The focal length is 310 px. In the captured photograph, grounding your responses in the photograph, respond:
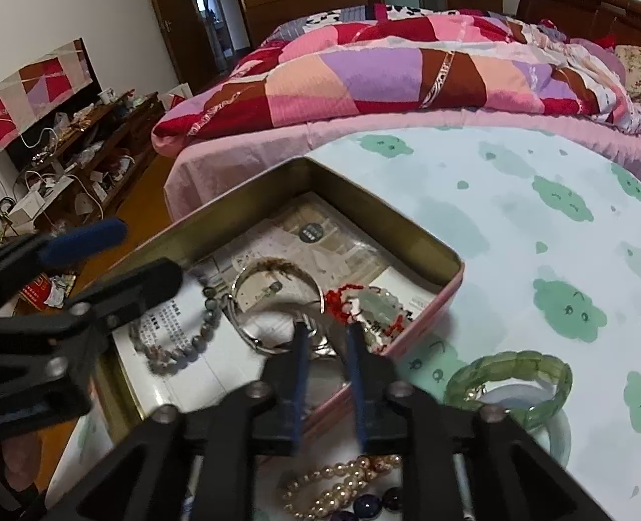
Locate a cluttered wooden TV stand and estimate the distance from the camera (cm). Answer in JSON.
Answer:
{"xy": [75, 155], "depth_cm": 121.4}

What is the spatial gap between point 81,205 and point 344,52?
1.468m

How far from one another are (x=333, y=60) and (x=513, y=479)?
828 millimetres

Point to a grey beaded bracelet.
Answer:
[175,353]

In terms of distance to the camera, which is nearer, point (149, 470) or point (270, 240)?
point (149, 470)

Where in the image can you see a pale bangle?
(560, 437)

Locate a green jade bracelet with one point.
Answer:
(545, 363)

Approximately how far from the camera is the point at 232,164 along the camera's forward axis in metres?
0.713

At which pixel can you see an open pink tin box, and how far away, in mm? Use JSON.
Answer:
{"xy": [436, 259], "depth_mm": 165}

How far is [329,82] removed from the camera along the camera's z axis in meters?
0.639

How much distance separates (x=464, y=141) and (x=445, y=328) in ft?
0.715

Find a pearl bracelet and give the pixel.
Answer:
(332, 487)

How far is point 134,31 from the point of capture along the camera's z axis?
177.1cm

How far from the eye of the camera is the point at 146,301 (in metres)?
0.104

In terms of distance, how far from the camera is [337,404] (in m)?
0.116

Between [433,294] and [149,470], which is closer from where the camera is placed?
[149,470]

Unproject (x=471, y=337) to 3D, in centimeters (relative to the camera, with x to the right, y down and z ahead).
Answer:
(9.1, 4.7, 16.2)

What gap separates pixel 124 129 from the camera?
1503mm

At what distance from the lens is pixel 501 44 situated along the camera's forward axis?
0.688 metres

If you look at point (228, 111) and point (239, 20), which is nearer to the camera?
point (228, 111)

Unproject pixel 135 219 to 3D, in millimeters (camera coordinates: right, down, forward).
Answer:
(-996, -215, 1398)

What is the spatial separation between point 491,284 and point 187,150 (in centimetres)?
79.8

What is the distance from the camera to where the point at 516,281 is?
17.7 centimetres
